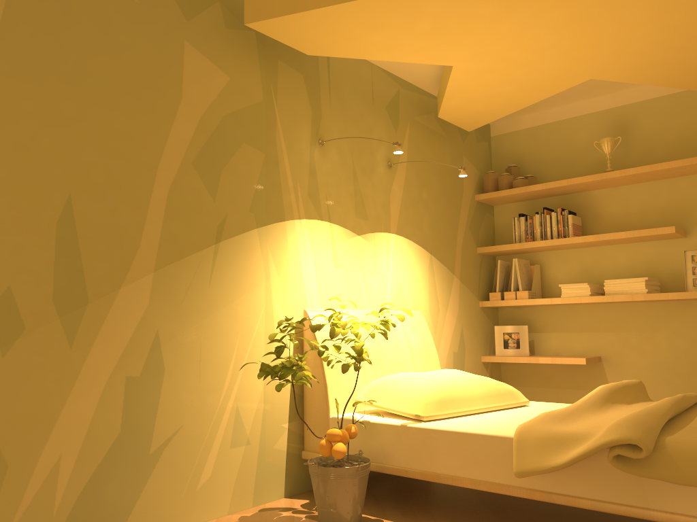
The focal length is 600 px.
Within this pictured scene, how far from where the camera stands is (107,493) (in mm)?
2200

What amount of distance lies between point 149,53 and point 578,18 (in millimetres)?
1874

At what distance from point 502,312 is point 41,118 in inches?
138

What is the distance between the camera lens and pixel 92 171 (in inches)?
89.0

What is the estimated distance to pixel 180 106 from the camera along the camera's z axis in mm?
2585

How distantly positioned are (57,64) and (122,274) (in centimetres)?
80

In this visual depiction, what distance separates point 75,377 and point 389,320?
1.28 metres

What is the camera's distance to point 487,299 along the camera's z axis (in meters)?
4.55

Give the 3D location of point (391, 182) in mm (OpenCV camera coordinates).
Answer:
(263, -485, 3725)

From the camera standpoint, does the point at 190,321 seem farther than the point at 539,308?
No

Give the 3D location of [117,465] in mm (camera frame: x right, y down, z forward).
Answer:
(-857, 758, 2238)

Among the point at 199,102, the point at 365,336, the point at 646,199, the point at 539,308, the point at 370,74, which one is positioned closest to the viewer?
the point at 199,102

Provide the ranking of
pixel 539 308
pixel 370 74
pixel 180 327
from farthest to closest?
pixel 539 308, pixel 370 74, pixel 180 327

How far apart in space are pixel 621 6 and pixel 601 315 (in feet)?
7.30

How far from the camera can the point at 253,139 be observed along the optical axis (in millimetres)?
2889

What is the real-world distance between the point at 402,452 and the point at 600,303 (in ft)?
7.34

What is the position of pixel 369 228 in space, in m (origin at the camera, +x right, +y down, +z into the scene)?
(0.12, -0.19, 3.52)

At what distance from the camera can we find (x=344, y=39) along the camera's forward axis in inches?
113

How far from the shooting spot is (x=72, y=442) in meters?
2.12

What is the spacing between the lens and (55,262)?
6.99 ft

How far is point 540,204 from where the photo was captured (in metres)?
4.51

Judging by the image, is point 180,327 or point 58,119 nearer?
point 58,119

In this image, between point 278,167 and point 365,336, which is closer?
point 278,167
